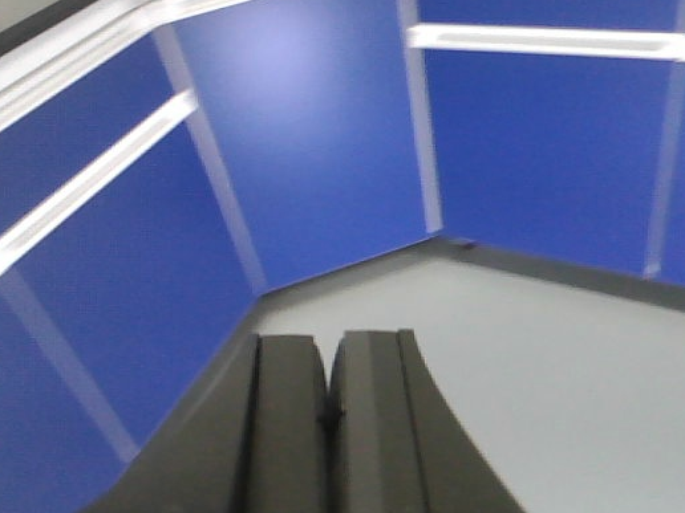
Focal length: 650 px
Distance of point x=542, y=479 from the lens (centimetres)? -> about 102 centimetres
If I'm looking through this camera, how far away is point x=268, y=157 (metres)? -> about 1.13 metres
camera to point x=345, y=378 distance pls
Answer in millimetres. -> about 104 millimetres
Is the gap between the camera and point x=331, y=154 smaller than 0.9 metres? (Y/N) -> N
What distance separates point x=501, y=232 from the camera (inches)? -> about 50 inches
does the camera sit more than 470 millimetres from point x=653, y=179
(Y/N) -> Y
